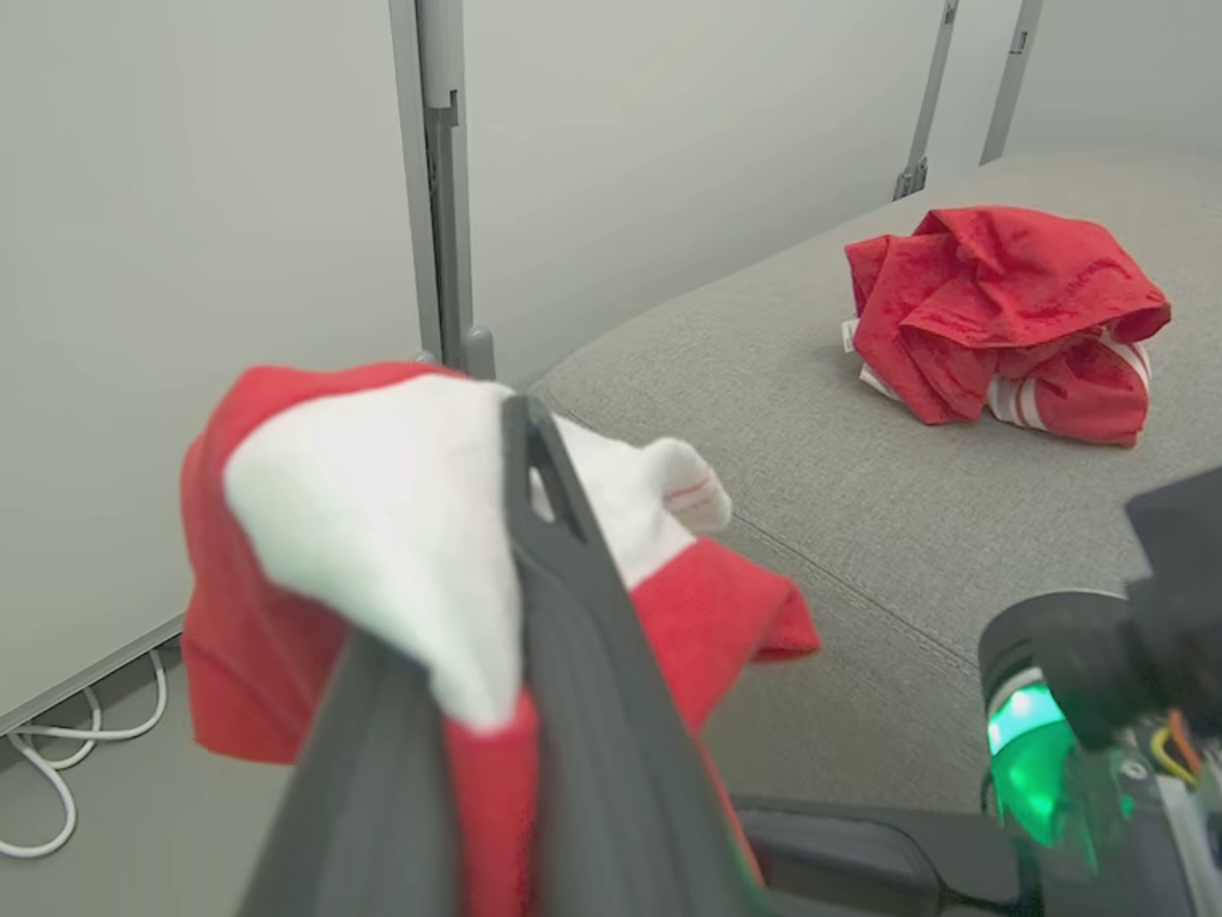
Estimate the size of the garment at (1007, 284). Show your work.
True size: about 12.1 cm
Edges: (993, 411), (1016, 209)
Size in the image = sqrt((1016 - 993)^2 + (411 - 209)^2) = 203 px
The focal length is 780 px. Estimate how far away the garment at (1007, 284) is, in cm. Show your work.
Depth = focal length * true size / size in the image = 780 * 12.1 / 203 = 46.5 cm
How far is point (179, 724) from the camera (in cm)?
72.0
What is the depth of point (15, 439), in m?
0.572
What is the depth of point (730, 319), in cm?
62.3
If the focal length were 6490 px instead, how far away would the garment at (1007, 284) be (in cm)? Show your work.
Depth = focal length * true size / size in the image = 6490 * 12.1 / 203 = 386.8 cm
